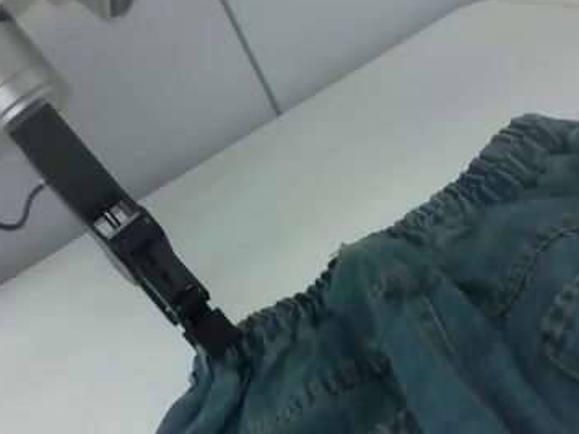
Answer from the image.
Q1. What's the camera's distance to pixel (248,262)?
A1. approx. 60.5 cm

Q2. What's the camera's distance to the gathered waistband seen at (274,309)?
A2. approx. 49.2 cm

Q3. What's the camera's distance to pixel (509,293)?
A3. approx. 41.7 cm

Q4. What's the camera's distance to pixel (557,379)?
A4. approx. 37.5 cm

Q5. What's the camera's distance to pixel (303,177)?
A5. approx. 68.4 cm

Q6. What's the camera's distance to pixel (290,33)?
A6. approx. 78.6 cm

